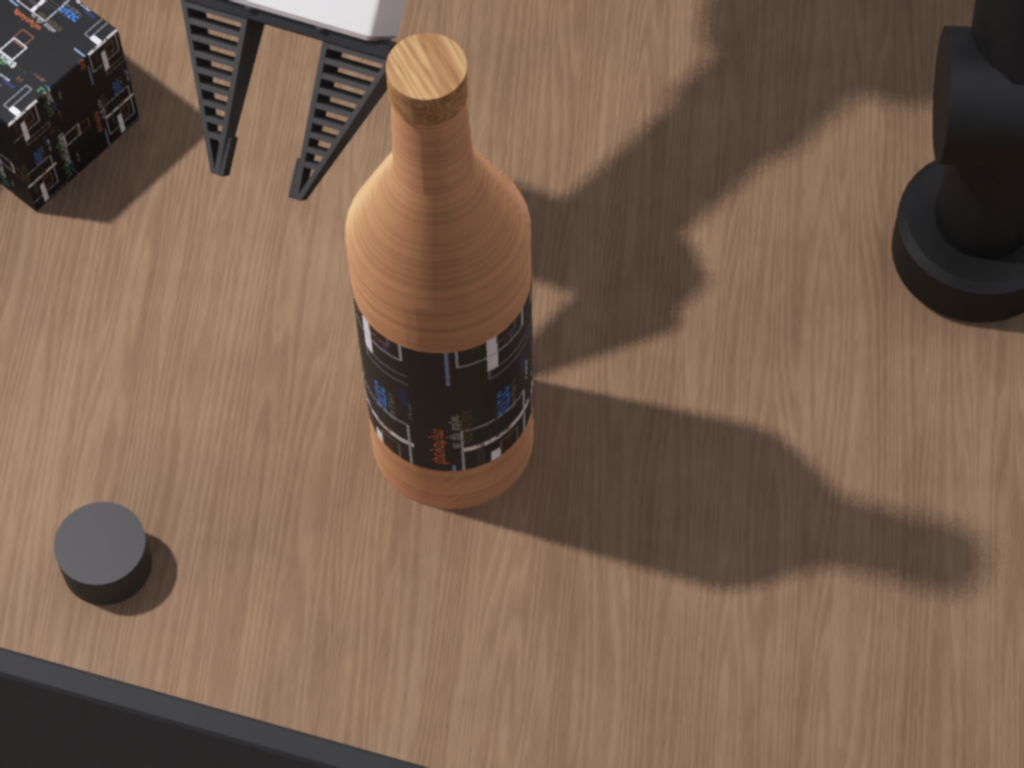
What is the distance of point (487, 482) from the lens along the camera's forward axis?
119.9 centimetres

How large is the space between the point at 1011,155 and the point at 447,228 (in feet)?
0.895

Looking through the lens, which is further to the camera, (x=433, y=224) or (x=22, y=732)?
(x=433, y=224)

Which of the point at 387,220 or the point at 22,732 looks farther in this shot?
the point at 387,220

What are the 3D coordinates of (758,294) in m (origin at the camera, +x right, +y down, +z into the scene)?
(0.119, -0.043, 1.267)

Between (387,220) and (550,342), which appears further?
(550,342)

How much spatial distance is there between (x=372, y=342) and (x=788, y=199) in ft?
0.926

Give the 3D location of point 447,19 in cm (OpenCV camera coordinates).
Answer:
(-3.3, -18.8, 134.7)

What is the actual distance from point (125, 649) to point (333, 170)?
10.65 inches

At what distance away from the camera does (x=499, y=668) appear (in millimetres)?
1177

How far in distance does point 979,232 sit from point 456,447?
0.877 ft

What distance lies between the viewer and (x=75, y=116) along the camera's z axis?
1.270m

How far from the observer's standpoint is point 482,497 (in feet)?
3.971

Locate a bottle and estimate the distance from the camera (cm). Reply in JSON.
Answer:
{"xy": [442, 293], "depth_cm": 104.6}

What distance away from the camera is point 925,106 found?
4.324 ft

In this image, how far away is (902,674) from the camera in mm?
1173

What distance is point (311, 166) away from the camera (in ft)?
3.706

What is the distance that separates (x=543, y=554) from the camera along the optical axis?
1.204 m
